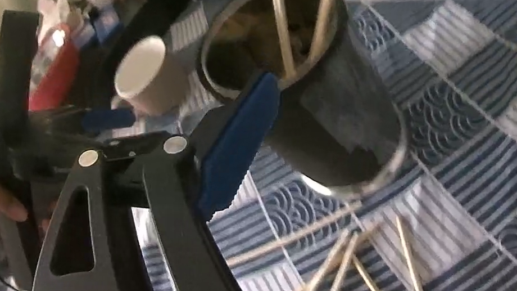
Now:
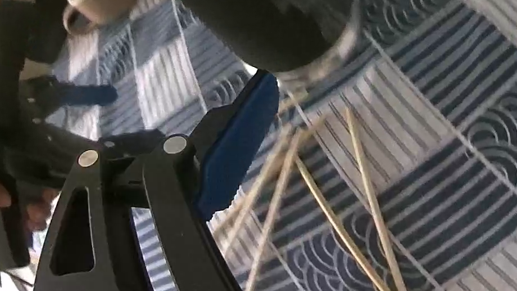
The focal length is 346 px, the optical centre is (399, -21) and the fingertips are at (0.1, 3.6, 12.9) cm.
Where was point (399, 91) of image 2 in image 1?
[442, 203]
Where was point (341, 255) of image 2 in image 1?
out of view
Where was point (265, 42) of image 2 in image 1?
[326, 166]
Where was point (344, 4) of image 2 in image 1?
[395, 133]
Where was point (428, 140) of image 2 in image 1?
[465, 243]
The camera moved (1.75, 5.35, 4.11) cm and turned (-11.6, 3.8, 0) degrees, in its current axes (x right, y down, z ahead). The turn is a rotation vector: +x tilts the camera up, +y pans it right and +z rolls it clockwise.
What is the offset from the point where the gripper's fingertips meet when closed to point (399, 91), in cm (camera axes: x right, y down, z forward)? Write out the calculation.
In image 1: (442, 203)
Lens distortion: too large to triangulate
Depth ~ 22.7 cm
Right of the camera ~ 0.0 cm
Down from the camera ~ 7.6 cm
Offset = (right, down, depth) - fingertips = (0.0, 7.6, 22.7) - (0.1, 3.6, 12.9) = (-0.1, 4.0, 9.8) cm
Is that point where the fingertips would close? no
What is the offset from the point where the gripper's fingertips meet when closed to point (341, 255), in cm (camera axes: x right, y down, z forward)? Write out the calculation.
In image 1: out of view, so can't triangulate
Depth ~ 16.1 cm
Right of the camera ~ -3.6 cm
Down from the camera ~ 17.0 cm
Offset = (right, down, depth) - fingertips = (-3.6, 17.0, 16.1) - (0.1, 3.6, 12.9) = (-3.7, 13.4, 3.2) cm
Is that point where the fingertips would close? no
